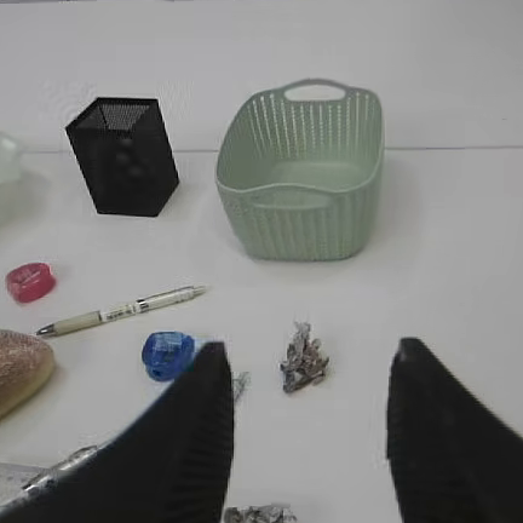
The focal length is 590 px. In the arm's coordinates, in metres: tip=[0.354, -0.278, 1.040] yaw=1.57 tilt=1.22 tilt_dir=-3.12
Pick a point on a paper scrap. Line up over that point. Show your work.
Paper scrap: pixel (304, 360)
Where the gripper would land: below the picture
Gap right in the picture ≈ -0.015 m
Gap up in the picture ≈ 0.192 m
Picture right, in the arm's axes = (cos(yaw), sin(yaw)) = (cos(1.57), sin(1.57)) = (0.001, 1.000)
Picture up, in the arm's axes = (-sin(yaw), cos(yaw)) = (-1.000, 0.001)
Move = gap right × picture right + gap up × picture up = -0.015 × (0.001, 1.000) + 0.192 × (-1.000, 0.001) = (-0.192, -0.015) m
Target = tip + move = (0.354, -0.278) + (-0.192, -0.015) = (0.162, -0.293) m
Length of the move = √((-0.192)² + (-0.015)²) = 0.193 m
Lined up already (within 0.02 m)? 0.193 ≥ 0.02, so no
